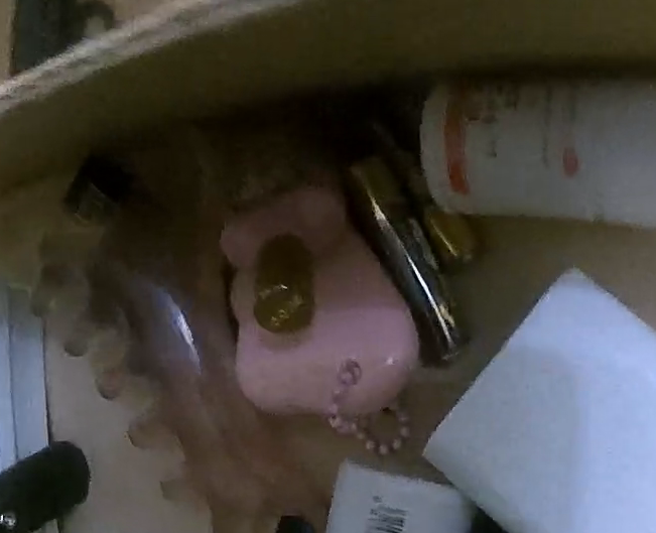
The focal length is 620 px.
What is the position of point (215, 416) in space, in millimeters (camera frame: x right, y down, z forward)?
(-26, 33, 137)

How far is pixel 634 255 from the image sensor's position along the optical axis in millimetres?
105

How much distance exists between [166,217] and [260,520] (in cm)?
7.4

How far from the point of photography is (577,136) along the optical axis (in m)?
0.096

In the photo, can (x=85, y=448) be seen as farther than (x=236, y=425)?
Yes

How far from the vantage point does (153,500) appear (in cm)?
14.7

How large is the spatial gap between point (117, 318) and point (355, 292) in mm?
66

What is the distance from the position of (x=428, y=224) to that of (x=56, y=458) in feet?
0.379

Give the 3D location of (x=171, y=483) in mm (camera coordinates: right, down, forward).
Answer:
(-40, 52, 144)

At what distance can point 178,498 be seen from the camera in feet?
0.468

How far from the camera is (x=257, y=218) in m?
0.124

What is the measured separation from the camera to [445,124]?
0.346 feet

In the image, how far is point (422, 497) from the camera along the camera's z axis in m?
0.094

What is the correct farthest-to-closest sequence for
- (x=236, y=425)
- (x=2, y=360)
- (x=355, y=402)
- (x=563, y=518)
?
1. (x=2, y=360)
2. (x=236, y=425)
3. (x=355, y=402)
4. (x=563, y=518)

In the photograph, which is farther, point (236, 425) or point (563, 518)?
point (236, 425)

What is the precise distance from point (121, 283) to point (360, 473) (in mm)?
82

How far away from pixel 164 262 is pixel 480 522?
0.091 meters

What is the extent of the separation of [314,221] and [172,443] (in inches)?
2.60

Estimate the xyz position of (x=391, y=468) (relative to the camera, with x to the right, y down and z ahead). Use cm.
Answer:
(1.2, 4.0, 11.9)

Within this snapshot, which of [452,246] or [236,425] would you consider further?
[236,425]

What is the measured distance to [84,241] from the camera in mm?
161

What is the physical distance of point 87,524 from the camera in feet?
0.517

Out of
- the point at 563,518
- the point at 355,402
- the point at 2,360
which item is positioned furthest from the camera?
the point at 2,360
